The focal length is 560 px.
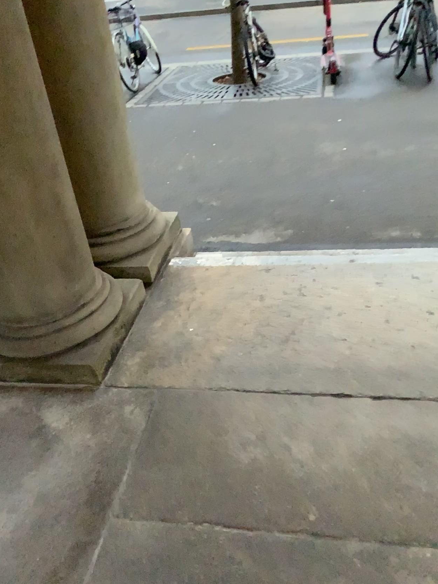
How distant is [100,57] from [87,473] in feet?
5.13

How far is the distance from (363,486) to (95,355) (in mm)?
1034

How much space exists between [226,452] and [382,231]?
194 cm

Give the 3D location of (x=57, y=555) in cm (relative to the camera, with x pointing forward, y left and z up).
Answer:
(146, 42, -69)

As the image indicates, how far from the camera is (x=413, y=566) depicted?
1.32m

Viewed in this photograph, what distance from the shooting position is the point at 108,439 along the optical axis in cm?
178

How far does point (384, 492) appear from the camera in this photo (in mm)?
1502

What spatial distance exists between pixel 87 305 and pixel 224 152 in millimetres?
2865

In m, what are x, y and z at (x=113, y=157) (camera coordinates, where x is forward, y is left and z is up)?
(2.40, 0.45, 0.58)

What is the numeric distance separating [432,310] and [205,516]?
1.20m

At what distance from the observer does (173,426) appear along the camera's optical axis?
1804 millimetres

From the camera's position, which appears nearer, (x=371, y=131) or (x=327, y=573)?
(x=327, y=573)

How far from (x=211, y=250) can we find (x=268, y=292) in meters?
0.85

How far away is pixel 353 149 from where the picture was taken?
4387mm

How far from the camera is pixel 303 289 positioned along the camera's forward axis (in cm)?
240

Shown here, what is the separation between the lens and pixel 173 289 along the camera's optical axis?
2525mm

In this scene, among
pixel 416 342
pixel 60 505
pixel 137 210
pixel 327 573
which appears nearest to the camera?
pixel 327 573

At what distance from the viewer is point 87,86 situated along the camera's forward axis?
7.30 ft

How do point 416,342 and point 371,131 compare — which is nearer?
point 416,342

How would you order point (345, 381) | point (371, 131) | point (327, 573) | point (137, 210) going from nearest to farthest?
point (327, 573), point (345, 381), point (137, 210), point (371, 131)

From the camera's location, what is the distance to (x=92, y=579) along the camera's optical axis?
139cm

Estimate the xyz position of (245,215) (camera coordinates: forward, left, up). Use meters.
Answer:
(3.55, -0.17, 0.49)
